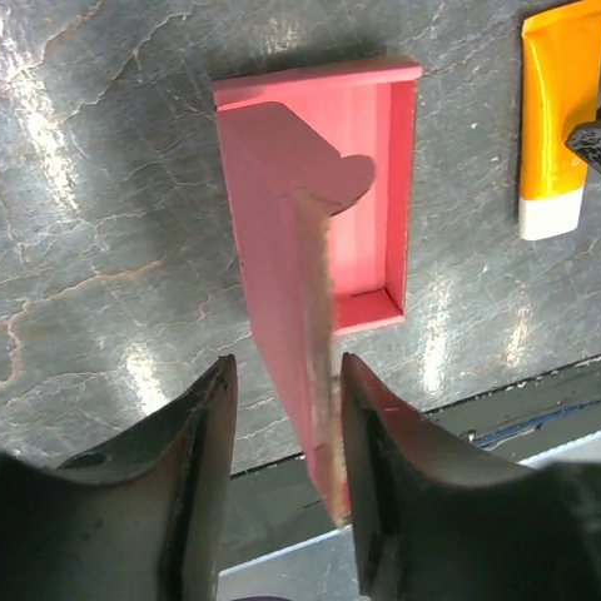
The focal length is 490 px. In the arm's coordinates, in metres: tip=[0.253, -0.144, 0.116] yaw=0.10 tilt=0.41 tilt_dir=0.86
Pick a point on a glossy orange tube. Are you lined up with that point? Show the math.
Glossy orange tube: pixel (564, 38)
Going straight down, the gripper lands at: (219, 223)
Offset right in the picture ≈ 0.164 m
Offset up in the picture ≈ 0.075 m
Picture right, in the arm's axes = (cos(yaw), sin(yaw)) = (cos(0.10), sin(0.10)) = (0.995, 0.100)
Picture up, in the arm's axes = (-sin(yaw), cos(yaw)) = (-0.100, 0.995)
Move = offset right · picture right + offset up · picture up = 0.164 · (0.995, 0.100) + 0.075 · (-0.100, 0.995) = (0.156, 0.091) m
Goal = tip + move = (0.253, -0.144) + (0.156, 0.091) = (0.409, -0.053) m
Distance to move = √(0.156² + 0.091²) = 0.181 m
Lined up (within 0.02 m)? 0.181 ≥ 0.02, so no
